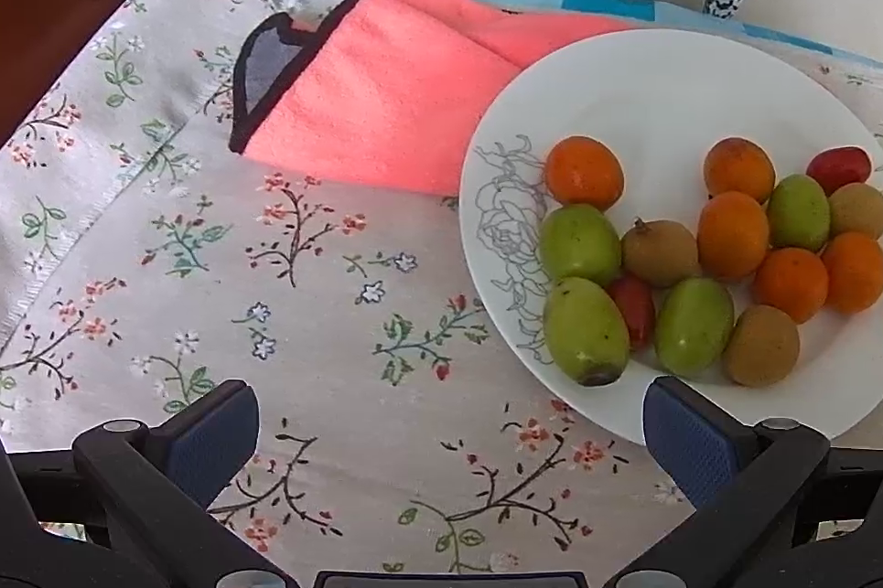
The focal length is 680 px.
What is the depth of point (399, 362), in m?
0.249
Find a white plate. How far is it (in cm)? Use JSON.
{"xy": [658, 93], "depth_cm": 30.5}
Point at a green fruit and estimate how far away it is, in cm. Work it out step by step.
Position in the image: (586, 333)
Edge pixels: (559, 281), (610, 382)
Span in pixels = sqrt((610 - 559)**2 + (382 - 281)**2) = 113 px
Actual span ~ 3.7 cm
Depth = focal length * actual span / span in pixels = 680 * 3.7 / 113 = 22.3 cm
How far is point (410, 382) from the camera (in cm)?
24.4
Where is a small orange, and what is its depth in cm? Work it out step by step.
Position in the image: (581, 172)
Edge pixels: (545, 166), (623, 177)
Span in pixels = sqrt((623 - 545)**2 + (177 - 166)**2) = 79 px
Actual span ~ 3.1 cm
Depth = focal length * actual span / span in pixels = 680 * 3.1 / 79 = 26.7 cm
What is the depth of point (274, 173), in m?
0.307
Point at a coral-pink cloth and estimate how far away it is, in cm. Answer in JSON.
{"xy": [388, 105], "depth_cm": 29.7}
